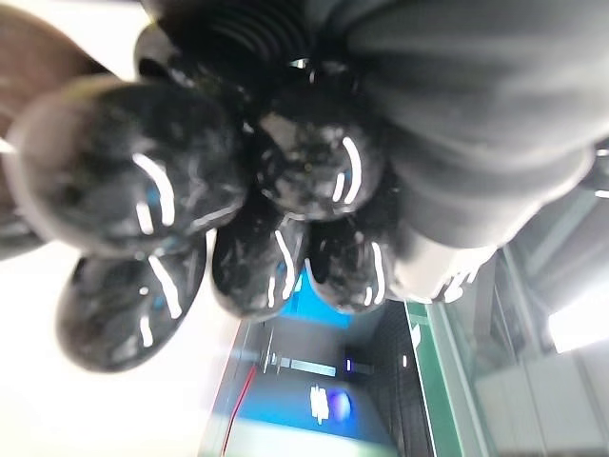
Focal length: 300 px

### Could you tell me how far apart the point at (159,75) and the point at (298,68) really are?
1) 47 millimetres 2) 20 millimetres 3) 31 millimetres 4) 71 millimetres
3

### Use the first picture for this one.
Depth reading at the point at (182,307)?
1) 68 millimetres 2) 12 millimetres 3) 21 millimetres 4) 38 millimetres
1

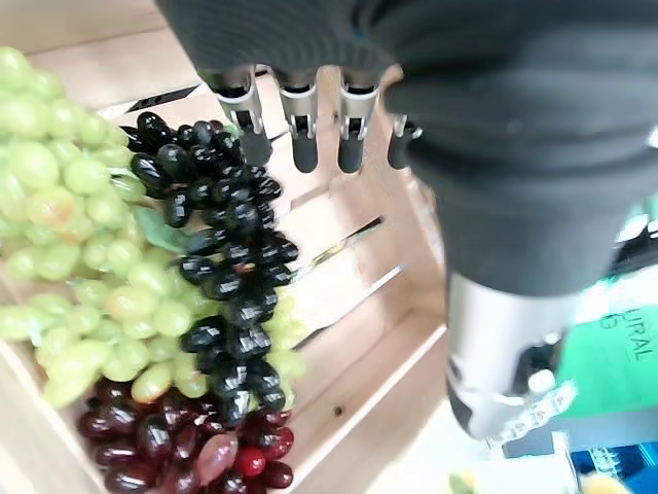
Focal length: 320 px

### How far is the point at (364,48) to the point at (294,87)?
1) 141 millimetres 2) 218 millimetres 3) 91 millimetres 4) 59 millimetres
3

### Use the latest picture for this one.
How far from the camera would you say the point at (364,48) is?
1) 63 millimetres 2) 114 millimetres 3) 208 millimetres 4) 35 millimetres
1

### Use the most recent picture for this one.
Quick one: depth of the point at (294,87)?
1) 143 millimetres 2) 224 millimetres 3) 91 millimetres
1

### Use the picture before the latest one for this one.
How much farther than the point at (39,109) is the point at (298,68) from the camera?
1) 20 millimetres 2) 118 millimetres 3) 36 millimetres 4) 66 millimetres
1

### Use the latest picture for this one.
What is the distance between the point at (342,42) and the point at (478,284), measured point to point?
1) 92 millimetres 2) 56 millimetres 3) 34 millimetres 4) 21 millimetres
2

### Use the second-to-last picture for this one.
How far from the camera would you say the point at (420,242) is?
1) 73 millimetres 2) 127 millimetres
1

